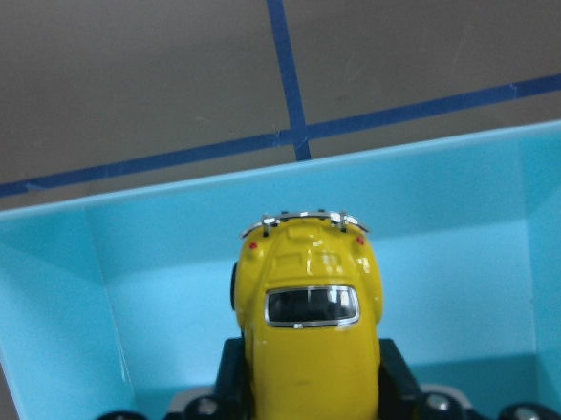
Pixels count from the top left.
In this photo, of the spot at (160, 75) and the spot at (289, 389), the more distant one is the spot at (160, 75).
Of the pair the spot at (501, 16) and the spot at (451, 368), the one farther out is the spot at (451, 368).
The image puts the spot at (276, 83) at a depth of 291 millimeters.
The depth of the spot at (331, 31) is 281 millimeters.
